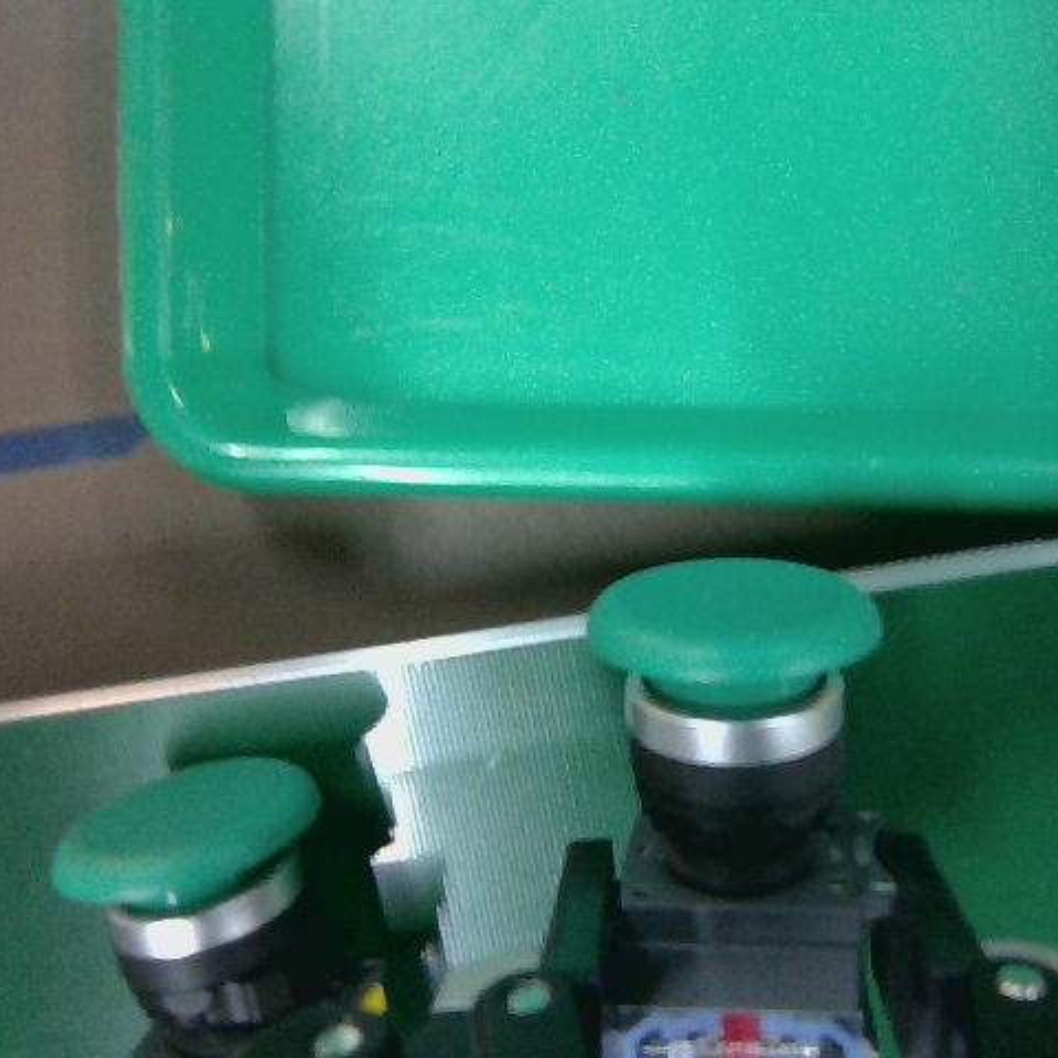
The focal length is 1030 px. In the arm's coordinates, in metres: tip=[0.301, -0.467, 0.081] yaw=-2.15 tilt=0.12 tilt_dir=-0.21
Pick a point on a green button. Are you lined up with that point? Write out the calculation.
Green button: pixel (173, 847)
Going straight down, the gripper lands at: (741, 898)
Error right in the image ≈ -0.088 m
Error up in the image ≈ 0.010 m
Image right, in the arm's axes = (cos(yaw), sin(yaw)) = (cos(-2.15), sin(-2.15)) = (-0.547, -0.837)
Image up, in the arm's axes = (-sin(yaw), cos(yaw)) = (0.837, -0.547)
Move = error right × image right + error up × image up = -0.088 × (-0.547, -0.837) + 0.010 × (0.837, -0.547) = (0.057, 0.068) m
Target = tip + move = (0.301, -0.467) + (0.057, 0.068) = (0.358, -0.399) m
Length of the move = √(0.057² + 0.068²) = 0.089 m
Lined up (within 0.02 m)? 0.089 ≥ 0.02, so no
